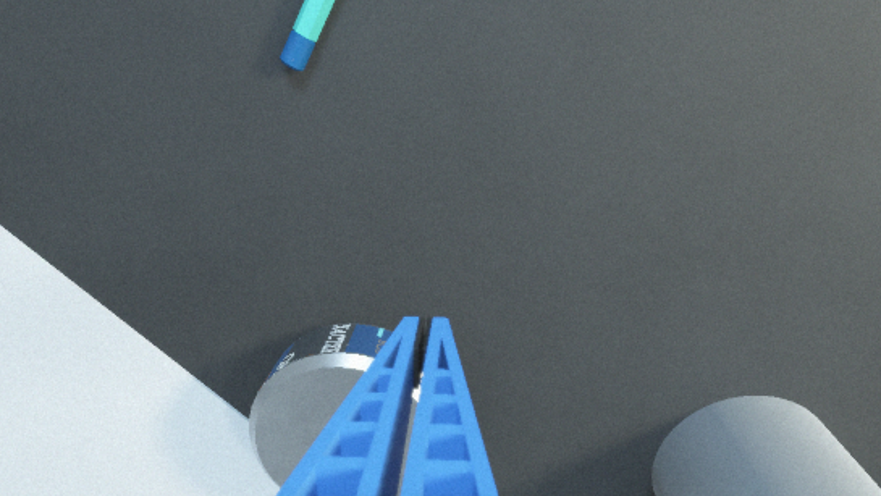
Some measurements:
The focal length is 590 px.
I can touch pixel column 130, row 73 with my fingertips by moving 4.8 inches to the left, 2.0 inches up and 4.6 inches forward.
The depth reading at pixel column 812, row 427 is 10.0 inches.
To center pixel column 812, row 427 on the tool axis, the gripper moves 6.2 inches to the right and 3.6 inches down.
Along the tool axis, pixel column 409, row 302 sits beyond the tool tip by 4.6 inches.
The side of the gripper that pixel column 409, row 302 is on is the left.
